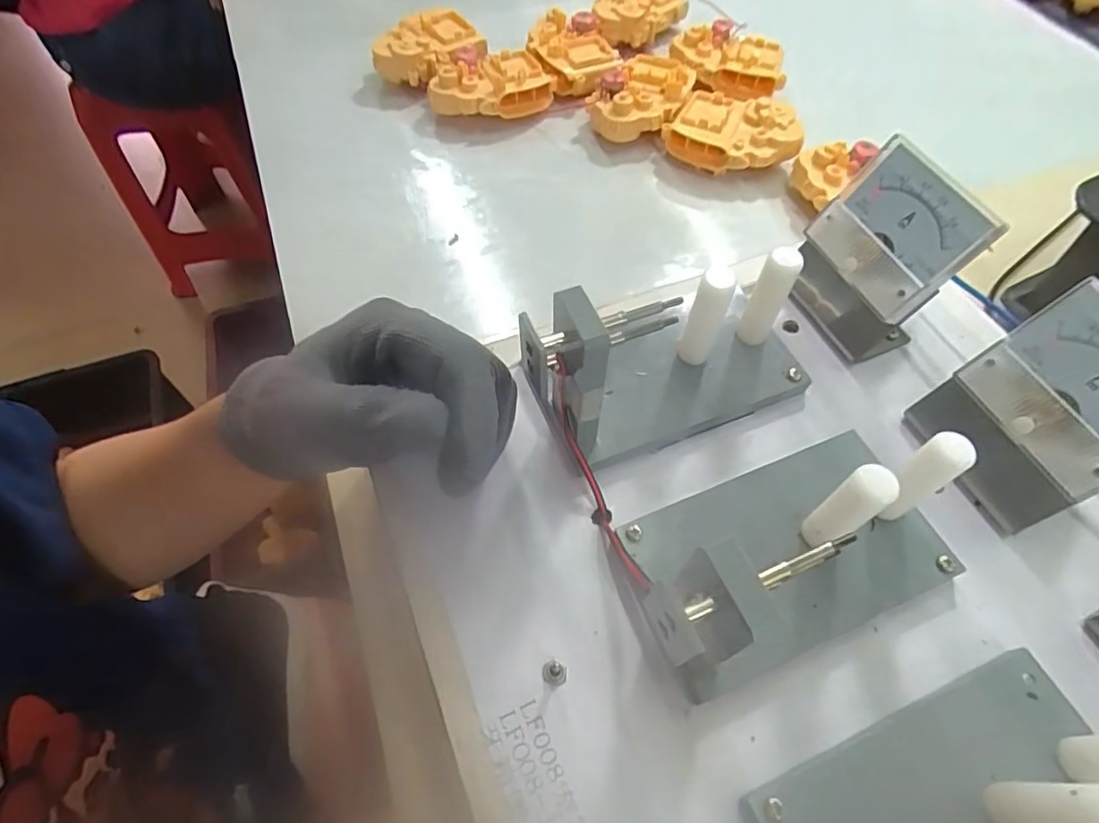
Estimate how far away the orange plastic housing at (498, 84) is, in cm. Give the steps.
Endpoints: (428, 84), (553, 84)
Physical size ≈ 10.7 cm
Size in the image = 553 − 428 = 125 px
Focal length ≈ 580 px
Distance = focal length × physical size / size in the image = 580 × 10.7 / 125 = 49.6 cm
